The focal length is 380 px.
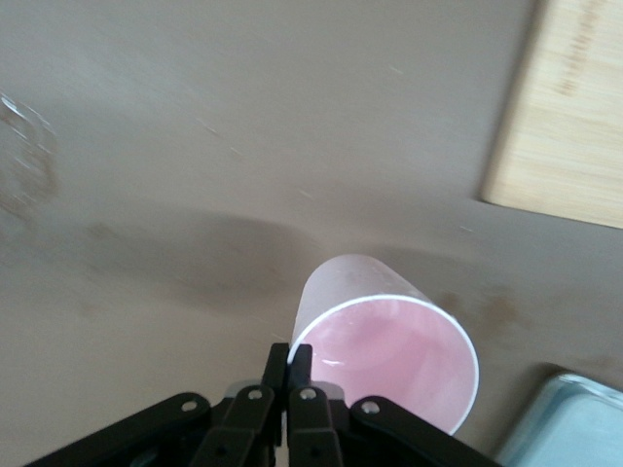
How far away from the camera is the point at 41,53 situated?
0.251m

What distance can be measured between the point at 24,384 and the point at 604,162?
49.6 centimetres

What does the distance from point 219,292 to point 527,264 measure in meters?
0.255

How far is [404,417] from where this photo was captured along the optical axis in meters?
0.105

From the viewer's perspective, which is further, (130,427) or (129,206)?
(129,206)

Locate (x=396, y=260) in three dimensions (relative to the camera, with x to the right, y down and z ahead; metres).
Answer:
(0.066, 0.018, 0.305)

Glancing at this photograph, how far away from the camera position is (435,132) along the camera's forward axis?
281 millimetres

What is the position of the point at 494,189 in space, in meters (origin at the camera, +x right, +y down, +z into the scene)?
(0.138, -0.037, 0.290)

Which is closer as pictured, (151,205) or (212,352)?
(151,205)

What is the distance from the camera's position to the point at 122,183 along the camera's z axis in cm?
27.6

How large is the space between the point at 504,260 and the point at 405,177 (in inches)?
4.40

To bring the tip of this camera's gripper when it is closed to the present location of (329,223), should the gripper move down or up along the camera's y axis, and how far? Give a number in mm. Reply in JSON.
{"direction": "up", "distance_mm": 73}

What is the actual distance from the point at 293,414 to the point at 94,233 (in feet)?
0.803

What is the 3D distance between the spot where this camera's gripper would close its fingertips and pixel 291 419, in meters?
0.062

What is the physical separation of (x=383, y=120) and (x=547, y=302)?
0.699ft

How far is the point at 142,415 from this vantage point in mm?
105

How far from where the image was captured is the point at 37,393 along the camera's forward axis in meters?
0.315

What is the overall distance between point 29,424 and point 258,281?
0.776 ft

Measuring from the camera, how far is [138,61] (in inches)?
10.08

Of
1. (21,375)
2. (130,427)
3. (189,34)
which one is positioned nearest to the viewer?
(130,427)

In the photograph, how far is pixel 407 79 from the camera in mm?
270

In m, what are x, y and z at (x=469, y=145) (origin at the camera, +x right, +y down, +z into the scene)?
(0.118, -0.070, 0.285)

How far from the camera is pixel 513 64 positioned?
0.272 m

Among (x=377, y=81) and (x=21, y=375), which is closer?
(x=377, y=81)

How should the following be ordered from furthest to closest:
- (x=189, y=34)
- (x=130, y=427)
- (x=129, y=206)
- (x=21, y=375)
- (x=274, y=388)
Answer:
(x=21, y=375) > (x=129, y=206) > (x=189, y=34) > (x=274, y=388) > (x=130, y=427)

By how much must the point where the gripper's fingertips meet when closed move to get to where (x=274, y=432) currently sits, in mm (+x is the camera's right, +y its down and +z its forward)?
(-3, 1, -42)

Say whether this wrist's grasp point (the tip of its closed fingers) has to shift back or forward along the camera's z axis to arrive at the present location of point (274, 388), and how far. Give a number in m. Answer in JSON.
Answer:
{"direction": "back", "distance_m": 0.038}
